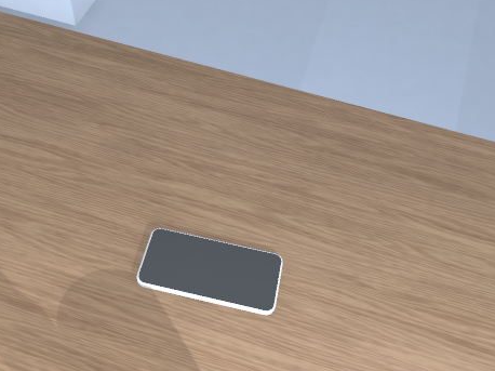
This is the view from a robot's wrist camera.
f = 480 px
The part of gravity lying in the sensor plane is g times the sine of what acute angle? 37 deg
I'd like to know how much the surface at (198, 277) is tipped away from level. 0 deg
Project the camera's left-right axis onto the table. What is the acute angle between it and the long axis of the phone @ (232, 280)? 10 deg
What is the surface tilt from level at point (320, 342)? 0 deg
